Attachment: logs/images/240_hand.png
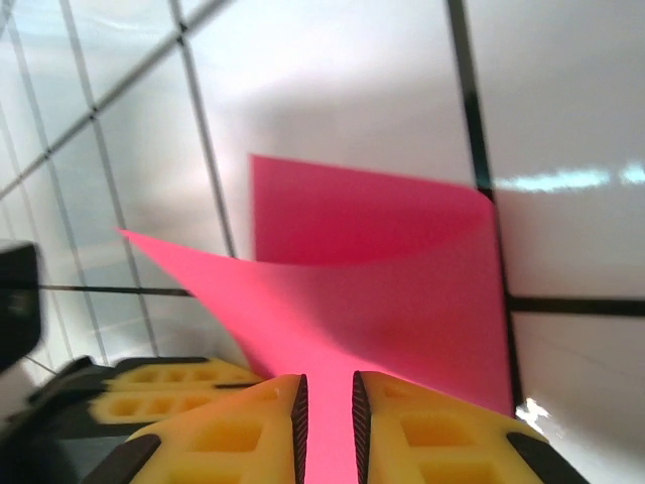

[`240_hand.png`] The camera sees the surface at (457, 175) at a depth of 9.0 cm.
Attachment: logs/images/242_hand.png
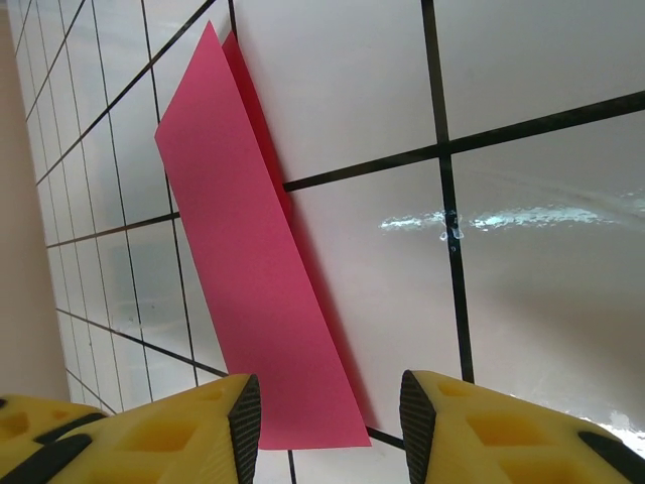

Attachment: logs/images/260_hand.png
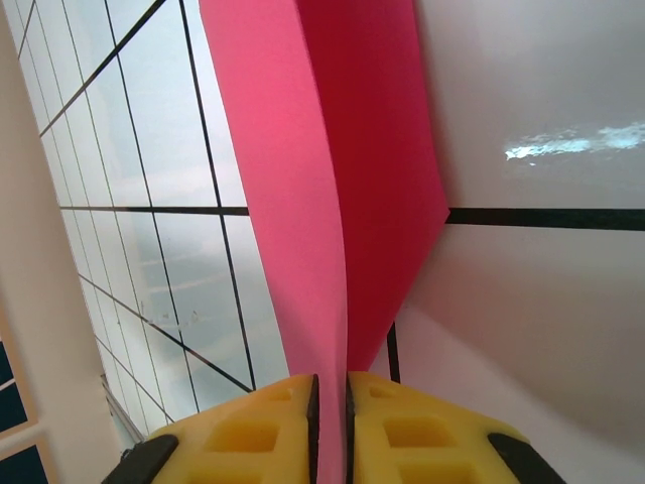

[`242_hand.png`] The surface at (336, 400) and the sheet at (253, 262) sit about 7.5 cm from each other.
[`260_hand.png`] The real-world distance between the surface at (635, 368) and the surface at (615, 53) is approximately 5.8 cm.
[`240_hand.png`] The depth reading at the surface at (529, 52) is 7.5 cm.
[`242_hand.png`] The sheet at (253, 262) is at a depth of 19.5 cm.
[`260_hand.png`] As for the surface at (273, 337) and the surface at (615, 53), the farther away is the surface at (273, 337).
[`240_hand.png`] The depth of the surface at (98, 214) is 24.2 cm.
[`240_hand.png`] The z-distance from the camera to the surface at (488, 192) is 8.6 cm.
